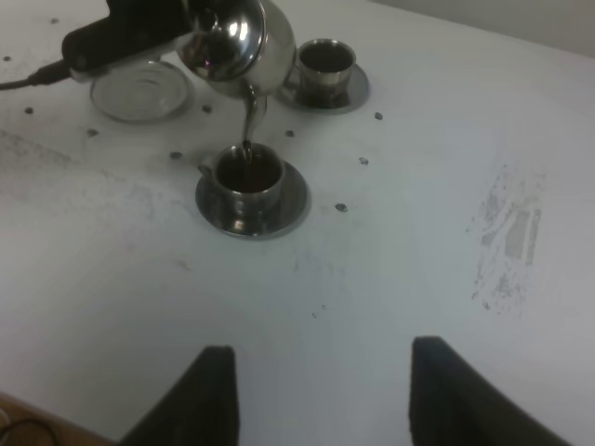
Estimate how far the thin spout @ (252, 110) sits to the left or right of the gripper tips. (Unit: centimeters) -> Close to 3.6 centimeters to the left.
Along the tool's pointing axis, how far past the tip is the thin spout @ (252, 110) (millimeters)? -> 328 millimeters ahead.
